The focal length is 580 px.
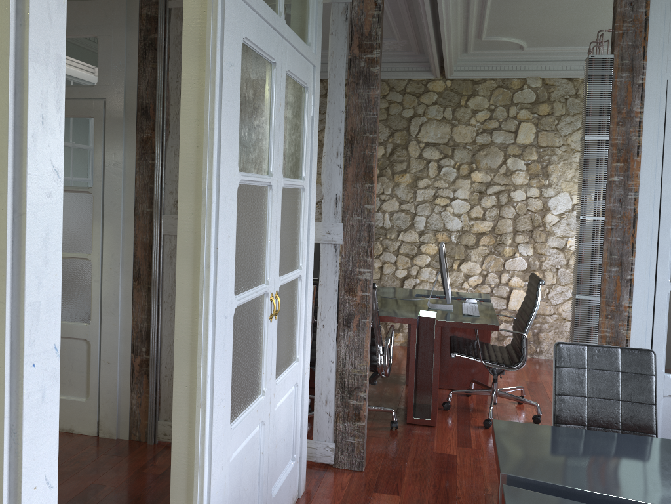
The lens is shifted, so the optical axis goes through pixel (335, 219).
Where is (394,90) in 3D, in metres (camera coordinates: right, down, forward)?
(0.62, -1.33, 6.02)

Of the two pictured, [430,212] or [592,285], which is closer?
[592,285]

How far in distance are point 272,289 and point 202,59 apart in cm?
99

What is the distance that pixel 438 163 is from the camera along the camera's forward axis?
5961mm

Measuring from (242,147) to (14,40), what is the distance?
3.49 ft

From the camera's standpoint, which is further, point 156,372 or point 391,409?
point 391,409

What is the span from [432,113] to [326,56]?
124 cm

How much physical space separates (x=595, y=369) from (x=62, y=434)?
3.12 meters

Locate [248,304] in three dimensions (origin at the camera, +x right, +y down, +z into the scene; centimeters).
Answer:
(-32, 32, 216)

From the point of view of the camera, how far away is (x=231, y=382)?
6.64 ft

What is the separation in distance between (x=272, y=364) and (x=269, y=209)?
0.65m

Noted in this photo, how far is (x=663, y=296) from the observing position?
2.84m

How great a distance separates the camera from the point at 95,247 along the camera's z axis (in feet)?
11.7

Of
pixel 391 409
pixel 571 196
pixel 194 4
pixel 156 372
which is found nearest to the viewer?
pixel 194 4

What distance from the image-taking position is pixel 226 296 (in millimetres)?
1873

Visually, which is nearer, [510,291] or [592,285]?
[592,285]

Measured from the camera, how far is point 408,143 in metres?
6.01

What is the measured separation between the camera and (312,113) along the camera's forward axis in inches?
113

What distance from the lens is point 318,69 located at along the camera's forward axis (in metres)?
2.92

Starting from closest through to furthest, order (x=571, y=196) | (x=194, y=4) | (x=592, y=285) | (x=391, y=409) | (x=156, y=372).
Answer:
(x=194, y=4) < (x=592, y=285) < (x=156, y=372) < (x=391, y=409) < (x=571, y=196)

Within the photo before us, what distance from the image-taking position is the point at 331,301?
328 centimetres

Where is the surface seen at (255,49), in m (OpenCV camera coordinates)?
(-0.29, -0.61, 2.10)

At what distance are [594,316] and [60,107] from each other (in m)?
2.65
